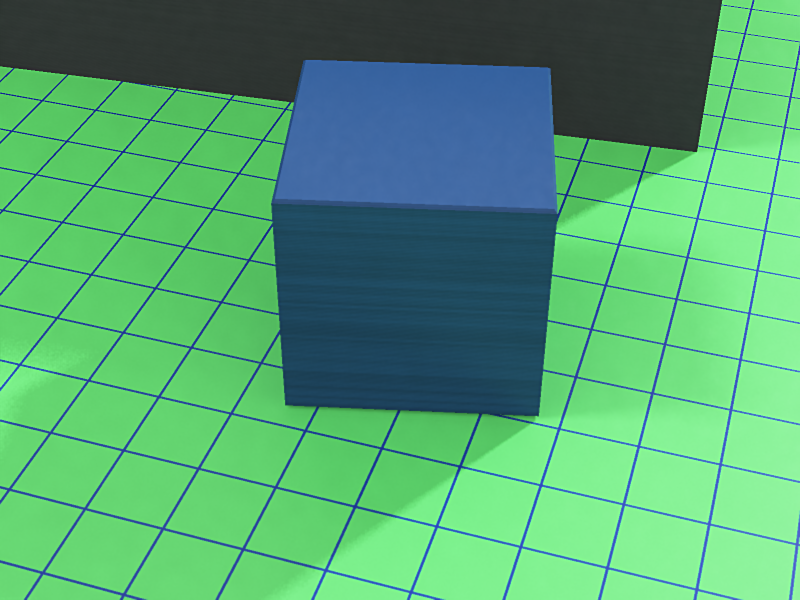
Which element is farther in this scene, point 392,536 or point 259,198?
point 259,198

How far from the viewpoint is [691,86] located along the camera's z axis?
1.371ft

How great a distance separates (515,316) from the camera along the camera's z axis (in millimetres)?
319

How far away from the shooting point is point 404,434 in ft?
1.100

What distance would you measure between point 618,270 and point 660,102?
68 millimetres

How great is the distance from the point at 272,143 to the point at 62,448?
0.140 metres

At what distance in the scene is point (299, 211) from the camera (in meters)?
0.304

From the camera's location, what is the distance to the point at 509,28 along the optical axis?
0.420m

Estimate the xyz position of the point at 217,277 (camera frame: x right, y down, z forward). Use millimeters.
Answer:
(-51, -6, 382)

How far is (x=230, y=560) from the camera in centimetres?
30.5

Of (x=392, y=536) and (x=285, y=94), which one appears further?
(x=285, y=94)

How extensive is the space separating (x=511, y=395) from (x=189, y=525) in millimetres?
83

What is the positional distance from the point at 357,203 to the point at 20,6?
0.206 metres

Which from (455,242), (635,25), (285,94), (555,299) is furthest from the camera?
(285,94)

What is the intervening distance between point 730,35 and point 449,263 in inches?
8.89

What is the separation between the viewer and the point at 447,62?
432 mm

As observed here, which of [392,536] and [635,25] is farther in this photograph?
[635,25]

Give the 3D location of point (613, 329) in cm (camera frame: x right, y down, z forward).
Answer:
(5.7, 0.8, 36.6)

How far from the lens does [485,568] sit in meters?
0.303

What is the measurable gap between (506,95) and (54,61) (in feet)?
0.638

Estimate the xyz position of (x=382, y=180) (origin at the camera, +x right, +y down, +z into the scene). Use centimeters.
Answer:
(-0.4, -2.7, 30.9)

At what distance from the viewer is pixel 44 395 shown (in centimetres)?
34.5

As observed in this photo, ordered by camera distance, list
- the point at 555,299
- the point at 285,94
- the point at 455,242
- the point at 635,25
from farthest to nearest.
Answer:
1. the point at 285,94
2. the point at 635,25
3. the point at 555,299
4. the point at 455,242
